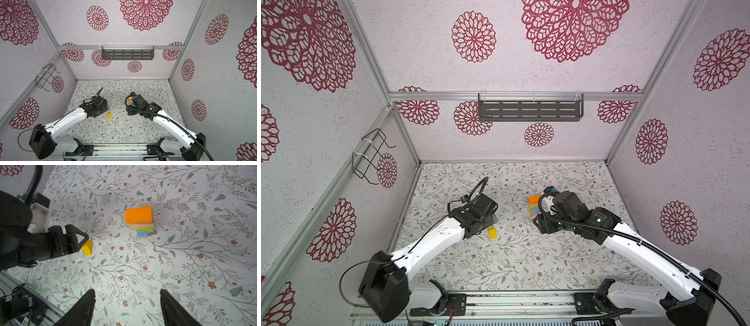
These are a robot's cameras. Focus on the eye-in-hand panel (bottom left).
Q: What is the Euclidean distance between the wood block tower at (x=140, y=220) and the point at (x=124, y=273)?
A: approximately 18.3 centimetres
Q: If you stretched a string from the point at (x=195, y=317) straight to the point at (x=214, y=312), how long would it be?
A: approximately 4.6 centimetres
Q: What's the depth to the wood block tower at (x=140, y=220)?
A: approximately 19.4 centimetres
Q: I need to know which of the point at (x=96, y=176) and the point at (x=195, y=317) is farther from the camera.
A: the point at (x=96, y=176)
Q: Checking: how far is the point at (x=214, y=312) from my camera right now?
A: approximately 22.9 centimetres
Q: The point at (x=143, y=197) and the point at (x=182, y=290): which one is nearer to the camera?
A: the point at (x=182, y=290)
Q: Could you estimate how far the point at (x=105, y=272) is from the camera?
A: approximately 32.5 centimetres
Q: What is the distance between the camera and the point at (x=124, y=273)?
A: approximately 30.7 centimetres
